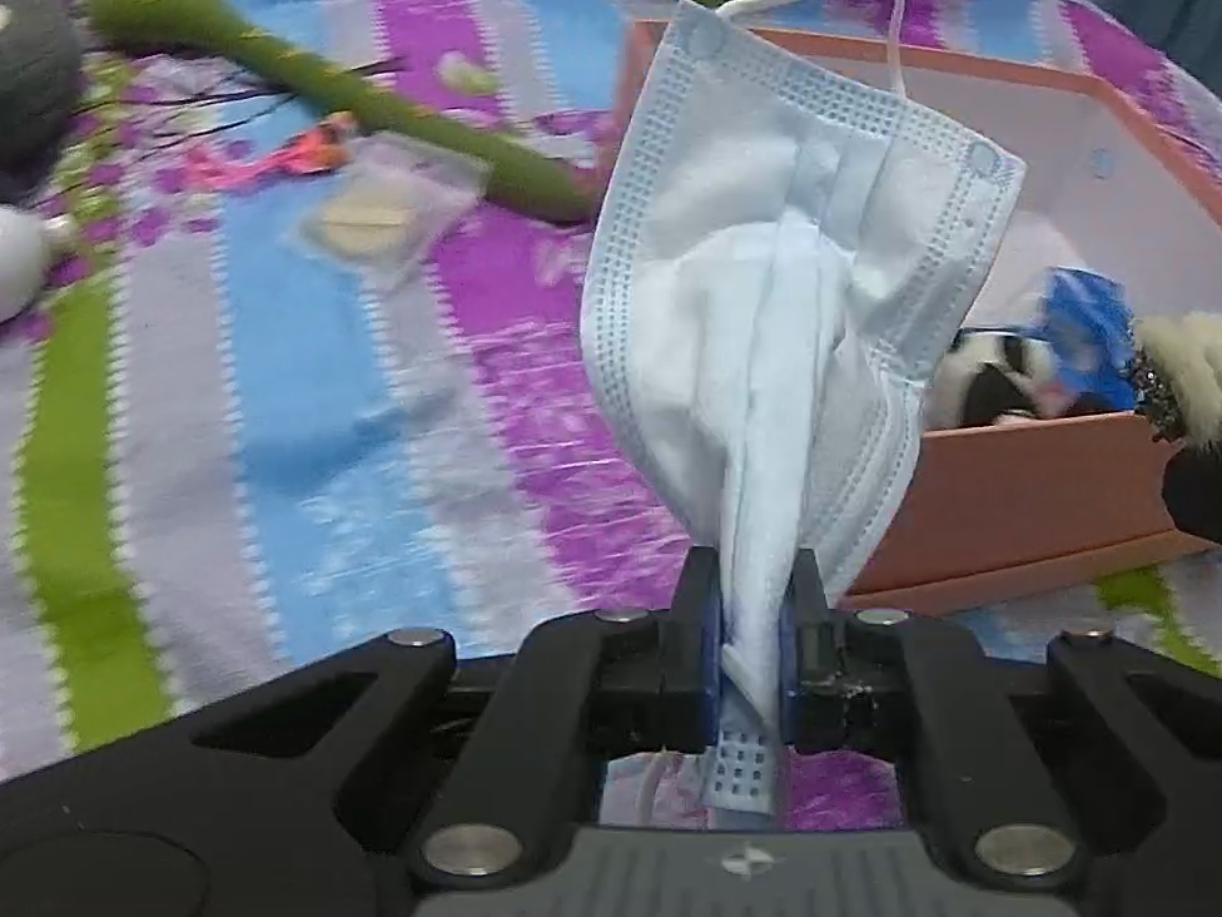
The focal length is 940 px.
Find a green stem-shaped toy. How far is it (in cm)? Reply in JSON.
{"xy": [342, 94], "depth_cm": 54.0}
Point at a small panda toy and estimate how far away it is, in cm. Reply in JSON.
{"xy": [993, 370], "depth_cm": 44.0}
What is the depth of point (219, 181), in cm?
48.5
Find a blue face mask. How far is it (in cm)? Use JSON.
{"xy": [793, 269], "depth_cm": 19.1}
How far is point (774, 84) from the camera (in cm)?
20.6
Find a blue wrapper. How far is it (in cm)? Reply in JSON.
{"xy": [1087, 307], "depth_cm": 50.2}
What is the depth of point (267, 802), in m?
0.060
